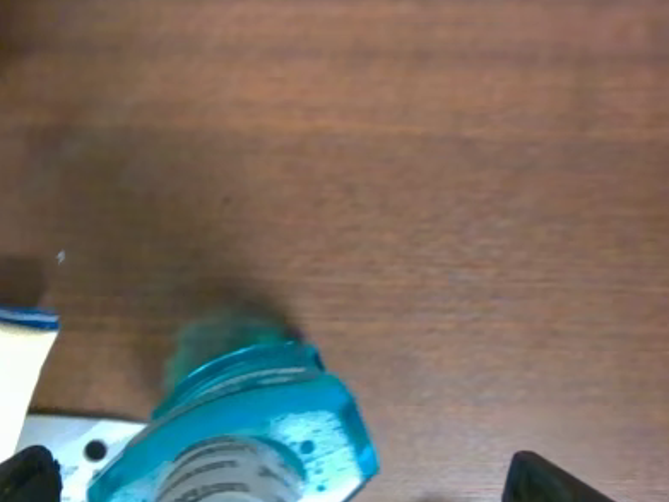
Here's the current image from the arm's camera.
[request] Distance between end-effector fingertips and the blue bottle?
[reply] 8.1 cm
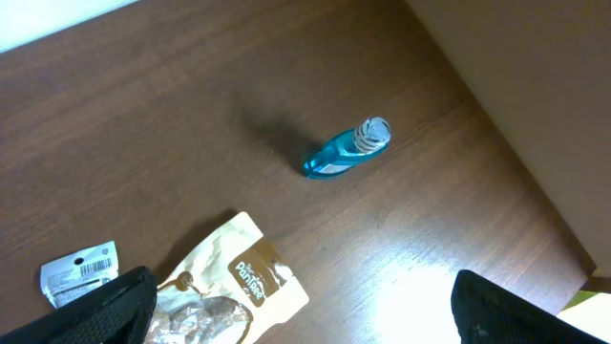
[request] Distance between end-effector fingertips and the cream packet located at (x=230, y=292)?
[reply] 32.4 cm
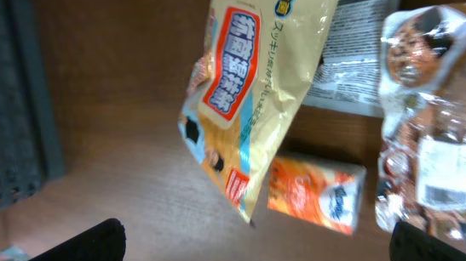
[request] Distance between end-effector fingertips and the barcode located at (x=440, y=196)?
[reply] 14.8 cm
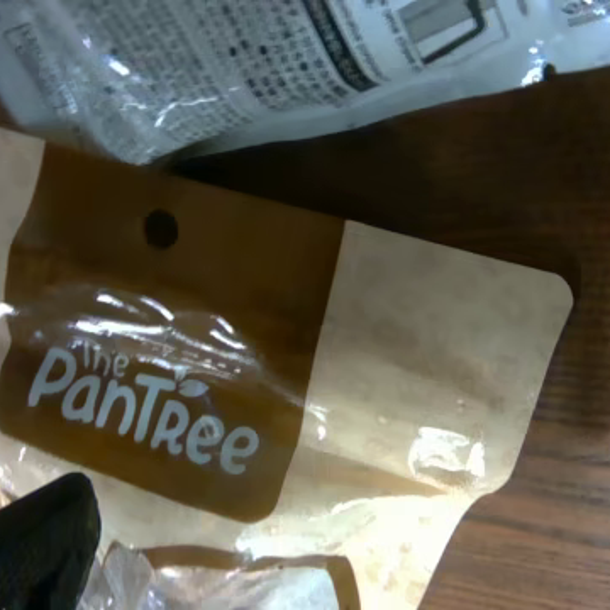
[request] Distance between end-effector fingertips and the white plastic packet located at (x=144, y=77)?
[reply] 8.6 cm
